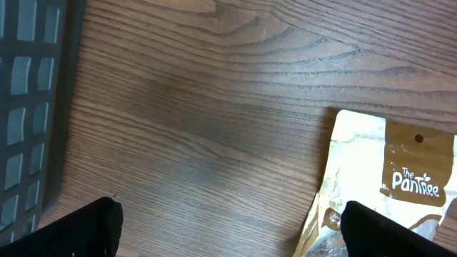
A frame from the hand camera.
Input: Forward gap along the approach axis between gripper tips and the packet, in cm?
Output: Measured along the approach axis, the fingertips are short of the packet by 9.1 centimeters.
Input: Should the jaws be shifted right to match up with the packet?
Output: yes
